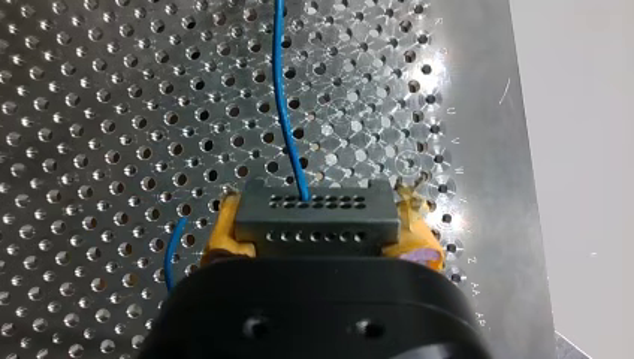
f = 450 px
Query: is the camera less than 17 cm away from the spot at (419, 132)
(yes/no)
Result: No
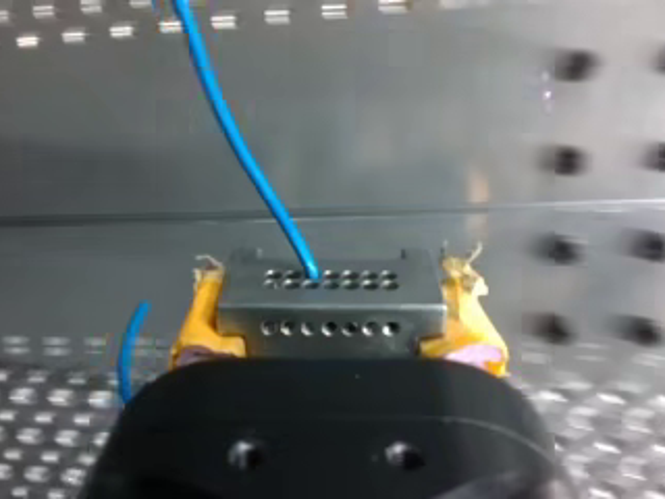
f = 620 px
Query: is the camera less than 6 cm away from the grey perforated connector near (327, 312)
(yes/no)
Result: No
